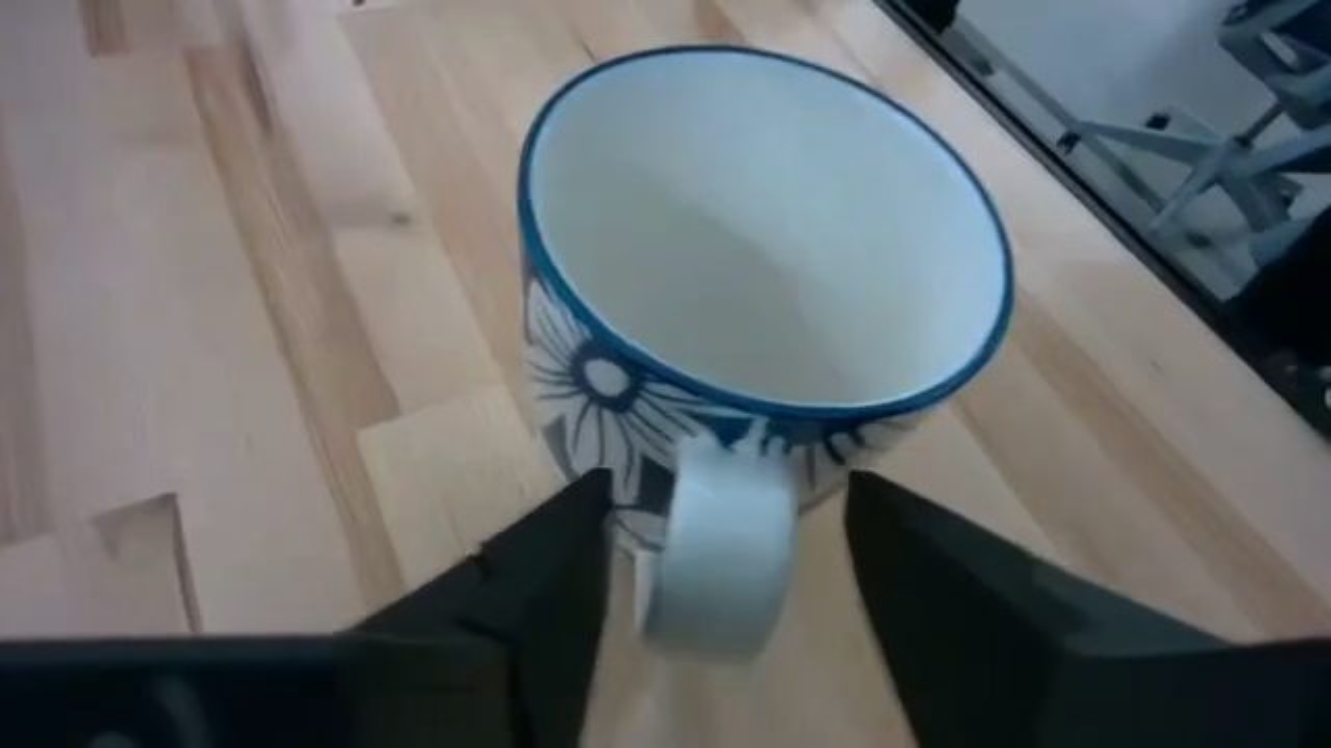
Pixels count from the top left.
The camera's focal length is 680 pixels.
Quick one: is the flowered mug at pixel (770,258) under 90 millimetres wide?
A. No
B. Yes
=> B
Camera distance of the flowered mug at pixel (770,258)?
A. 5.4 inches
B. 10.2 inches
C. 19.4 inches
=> A
